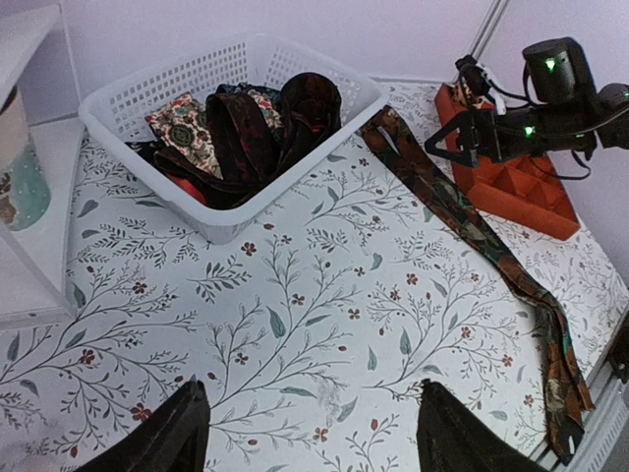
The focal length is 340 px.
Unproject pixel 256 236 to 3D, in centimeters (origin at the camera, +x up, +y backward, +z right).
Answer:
(-0.6, -38.1, -6.4)

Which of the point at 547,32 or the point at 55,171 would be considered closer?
the point at 55,171

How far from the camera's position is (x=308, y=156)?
32.1 centimetres

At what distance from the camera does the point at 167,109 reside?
15.26 inches

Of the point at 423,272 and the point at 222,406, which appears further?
the point at 423,272

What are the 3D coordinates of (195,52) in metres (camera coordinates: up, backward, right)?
(0.251, -0.406, -0.163)

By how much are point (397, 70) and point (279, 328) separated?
0.67m

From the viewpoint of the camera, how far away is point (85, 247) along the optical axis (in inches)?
12.52

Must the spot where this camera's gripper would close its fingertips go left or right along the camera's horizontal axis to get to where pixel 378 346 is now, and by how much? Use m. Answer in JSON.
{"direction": "right", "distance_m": 0.070}

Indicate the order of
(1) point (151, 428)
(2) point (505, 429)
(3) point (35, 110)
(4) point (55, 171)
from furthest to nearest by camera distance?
(3) point (35, 110), (4) point (55, 171), (2) point (505, 429), (1) point (151, 428)

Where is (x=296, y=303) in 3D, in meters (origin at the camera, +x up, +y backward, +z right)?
(-0.075, -0.344, -0.016)

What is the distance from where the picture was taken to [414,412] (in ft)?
0.98

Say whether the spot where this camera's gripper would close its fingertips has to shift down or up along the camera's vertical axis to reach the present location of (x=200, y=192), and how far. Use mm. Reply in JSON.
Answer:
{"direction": "up", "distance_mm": 93}

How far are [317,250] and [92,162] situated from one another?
32.8cm

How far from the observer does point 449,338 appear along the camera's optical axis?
1.172ft

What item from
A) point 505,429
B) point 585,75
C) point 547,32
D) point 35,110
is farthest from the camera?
point 547,32

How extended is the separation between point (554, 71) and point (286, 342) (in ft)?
1.28

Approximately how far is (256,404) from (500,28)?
98.5 cm

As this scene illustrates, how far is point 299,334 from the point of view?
0.33 metres

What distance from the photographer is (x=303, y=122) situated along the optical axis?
41.7 centimetres

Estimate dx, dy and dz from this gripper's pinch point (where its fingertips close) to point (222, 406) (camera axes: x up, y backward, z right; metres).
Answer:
(-0.105, -0.172, -0.080)

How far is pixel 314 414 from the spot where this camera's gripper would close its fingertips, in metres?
0.22

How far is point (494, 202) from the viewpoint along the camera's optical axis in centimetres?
48.7

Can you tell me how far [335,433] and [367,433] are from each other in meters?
0.03

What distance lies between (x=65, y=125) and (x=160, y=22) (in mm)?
212

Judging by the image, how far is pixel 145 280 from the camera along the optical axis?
1.039 ft

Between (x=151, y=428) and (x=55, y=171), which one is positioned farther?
(x=55, y=171)
